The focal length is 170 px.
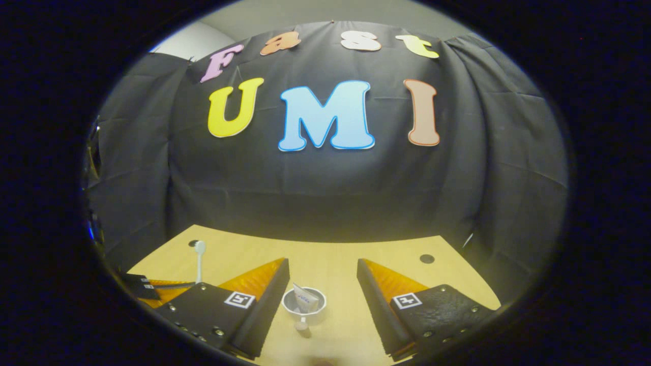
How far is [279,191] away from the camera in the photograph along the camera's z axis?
24.17 inches

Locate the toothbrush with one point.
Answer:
(200, 250)

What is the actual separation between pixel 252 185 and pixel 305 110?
40.2 cm

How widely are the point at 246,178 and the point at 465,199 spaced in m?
0.947

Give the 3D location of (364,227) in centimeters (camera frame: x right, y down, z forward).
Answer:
(14.6, 17.3, 59.7)

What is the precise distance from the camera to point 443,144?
0.506 metres

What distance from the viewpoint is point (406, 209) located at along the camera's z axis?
0.569 metres

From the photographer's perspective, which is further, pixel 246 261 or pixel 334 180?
pixel 334 180

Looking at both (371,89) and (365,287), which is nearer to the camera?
(365,287)

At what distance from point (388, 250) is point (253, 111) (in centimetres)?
80.8

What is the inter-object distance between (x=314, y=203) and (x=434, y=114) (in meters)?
0.635

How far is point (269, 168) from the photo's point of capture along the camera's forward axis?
607mm

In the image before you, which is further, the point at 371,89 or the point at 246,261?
the point at 371,89

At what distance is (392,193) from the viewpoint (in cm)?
56.6

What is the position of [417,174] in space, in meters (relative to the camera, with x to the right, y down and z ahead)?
(0.338, -0.054, 0.543)

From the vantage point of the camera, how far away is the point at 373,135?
1.781 feet

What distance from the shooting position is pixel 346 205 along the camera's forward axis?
0.591 meters

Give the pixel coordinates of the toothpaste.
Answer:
[304,297]

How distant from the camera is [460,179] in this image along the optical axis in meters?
0.513
